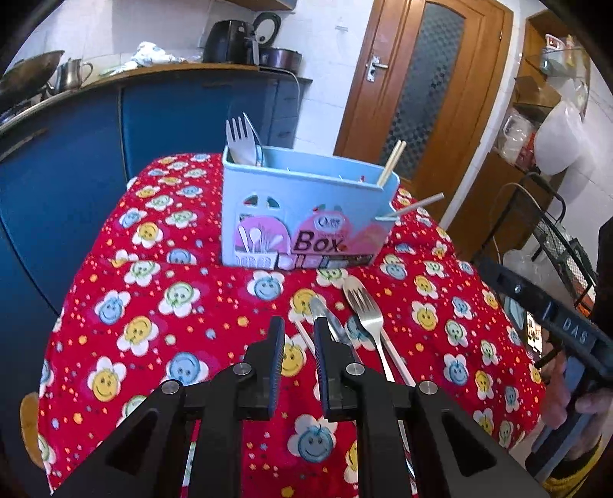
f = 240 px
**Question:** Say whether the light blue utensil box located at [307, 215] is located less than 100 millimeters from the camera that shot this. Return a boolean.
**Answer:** false

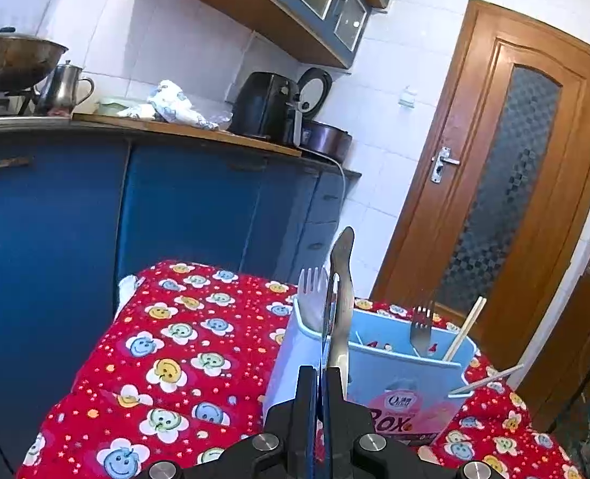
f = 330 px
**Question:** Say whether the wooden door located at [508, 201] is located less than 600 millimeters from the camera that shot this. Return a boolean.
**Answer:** false

